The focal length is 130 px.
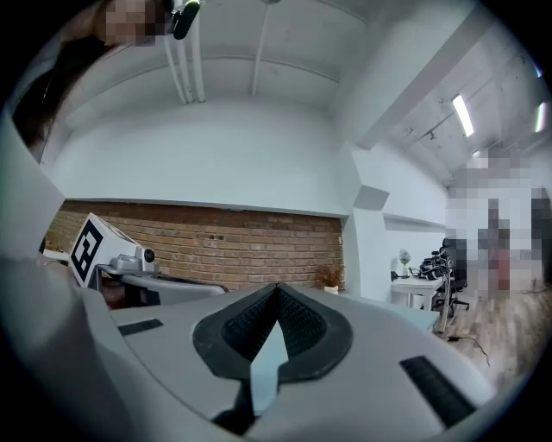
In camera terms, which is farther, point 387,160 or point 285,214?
point 387,160

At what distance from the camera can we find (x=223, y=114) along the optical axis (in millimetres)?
1143

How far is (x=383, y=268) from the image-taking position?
3.096ft

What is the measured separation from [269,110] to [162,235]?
5.690 feet

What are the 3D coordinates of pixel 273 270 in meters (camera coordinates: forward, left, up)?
(0.963, 0.028, -0.388)

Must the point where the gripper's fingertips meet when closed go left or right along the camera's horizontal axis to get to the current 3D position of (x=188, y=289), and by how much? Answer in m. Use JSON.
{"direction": "left", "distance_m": 0.075}

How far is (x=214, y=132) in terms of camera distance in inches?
41.21

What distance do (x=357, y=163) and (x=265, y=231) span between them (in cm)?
101.8

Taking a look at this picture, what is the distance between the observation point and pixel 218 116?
3.667 feet

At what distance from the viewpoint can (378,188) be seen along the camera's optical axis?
97.9cm

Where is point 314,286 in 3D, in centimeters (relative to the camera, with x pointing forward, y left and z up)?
(98.8, -30.4, -54.5)

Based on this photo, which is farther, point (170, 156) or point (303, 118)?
point (303, 118)

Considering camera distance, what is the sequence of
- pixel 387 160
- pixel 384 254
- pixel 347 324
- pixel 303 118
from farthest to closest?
pixel 387 160 → pixel 303 118 → pixel 384 254 → pixel 347 324

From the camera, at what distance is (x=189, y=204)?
875 millimetres

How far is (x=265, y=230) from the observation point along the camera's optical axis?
3.406 feet

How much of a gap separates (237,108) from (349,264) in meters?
2.027

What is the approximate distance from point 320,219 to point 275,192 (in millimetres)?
493

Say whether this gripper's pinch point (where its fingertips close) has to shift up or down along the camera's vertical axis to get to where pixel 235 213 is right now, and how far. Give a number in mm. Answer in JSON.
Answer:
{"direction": "up", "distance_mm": 106}

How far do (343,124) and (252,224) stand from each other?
5.062 ft

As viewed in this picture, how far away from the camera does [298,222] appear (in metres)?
1.117

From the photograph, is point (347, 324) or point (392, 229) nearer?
point (347, 324)

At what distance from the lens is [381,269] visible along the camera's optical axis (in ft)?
3.080

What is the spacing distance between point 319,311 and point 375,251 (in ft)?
4.159

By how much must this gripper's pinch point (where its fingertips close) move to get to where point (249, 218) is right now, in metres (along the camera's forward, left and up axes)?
(0.930, 0.218, 0.064)

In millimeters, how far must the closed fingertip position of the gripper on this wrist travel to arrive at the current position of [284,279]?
945

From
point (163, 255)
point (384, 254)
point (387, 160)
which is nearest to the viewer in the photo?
point (163, 255)

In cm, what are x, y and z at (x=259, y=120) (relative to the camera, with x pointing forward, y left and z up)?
(120.6, 19.9, 108.4)
